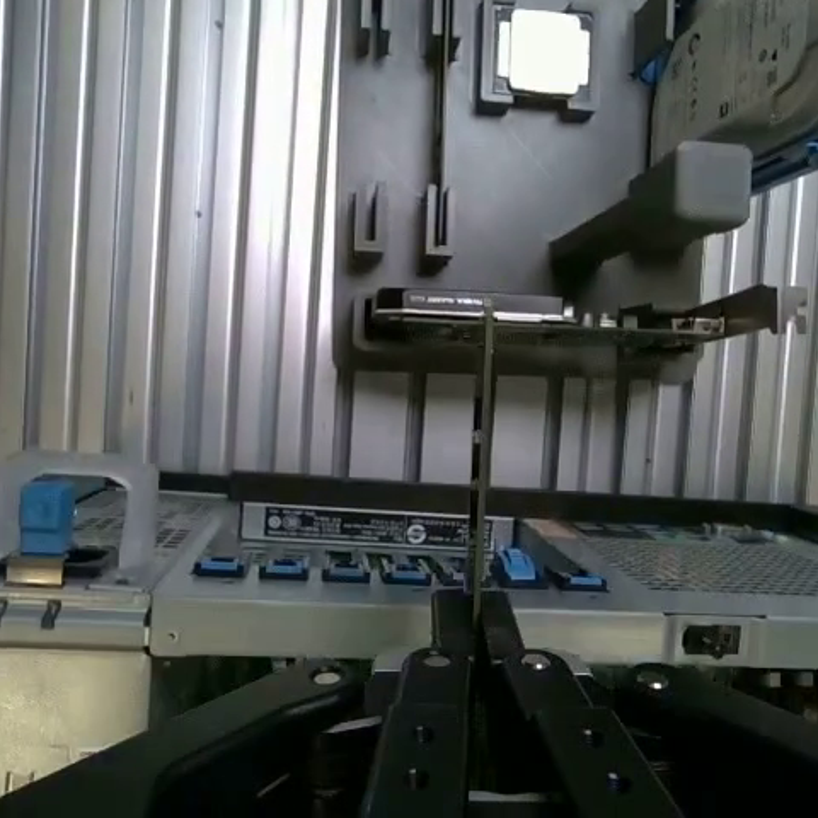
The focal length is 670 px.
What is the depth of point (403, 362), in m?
0.363
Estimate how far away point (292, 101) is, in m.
0.353
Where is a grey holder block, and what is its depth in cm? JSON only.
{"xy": [694, 195], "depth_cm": 23.2}
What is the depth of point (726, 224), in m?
0.235
